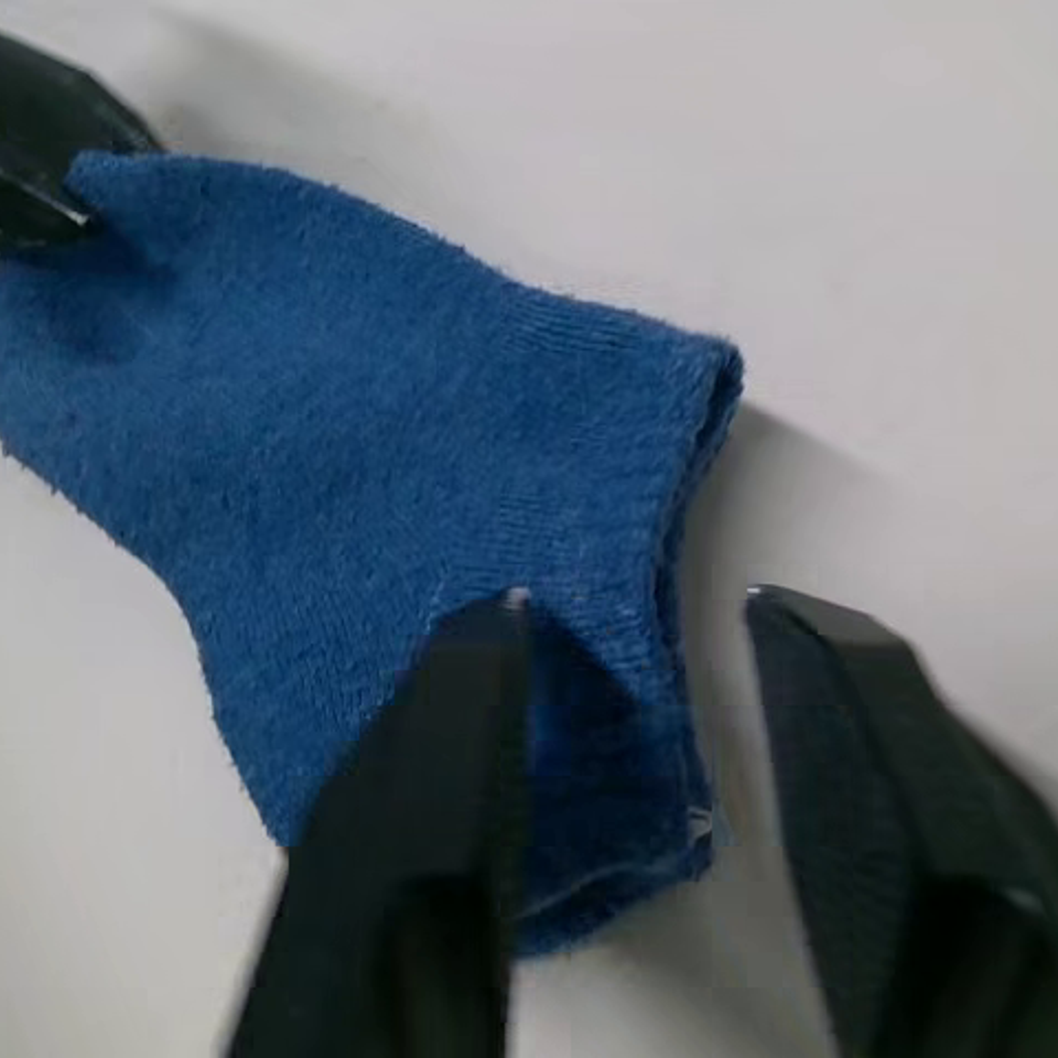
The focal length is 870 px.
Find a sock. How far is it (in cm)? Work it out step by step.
Location: (347, 435)
Edges: (256, 800), (468, 256)
Apparent size = √((468 − 256)² + (800 − 256)²) = 584 px
Real size ≈ 8.7 cm
Depth = focal length × real size ÷ apparent size = 870 × 8.7 ÷ 584 = 13.0 cm
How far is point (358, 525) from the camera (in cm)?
12.5
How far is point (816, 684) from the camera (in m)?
0.080
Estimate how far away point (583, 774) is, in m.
0.099
